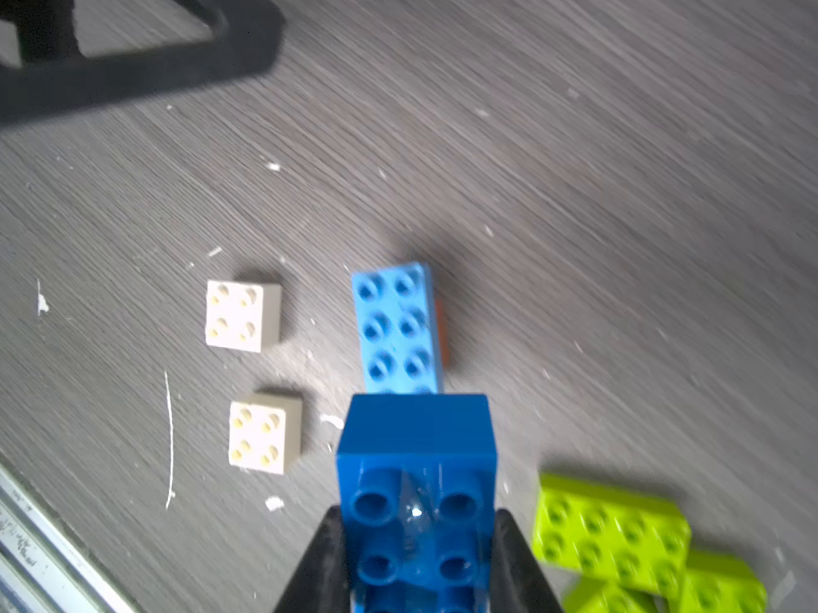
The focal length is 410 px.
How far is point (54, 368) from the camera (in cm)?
25.6
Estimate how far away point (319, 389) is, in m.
0.222
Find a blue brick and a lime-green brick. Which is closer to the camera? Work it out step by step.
Blue brick: at (415, 451), depth: about 7.6 cm
Lime-green brick: at (613, 534), depth: about 17.8 cm
Depths: 7.6 < 17.8
Answer: blue brick
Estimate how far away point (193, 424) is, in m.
0.239
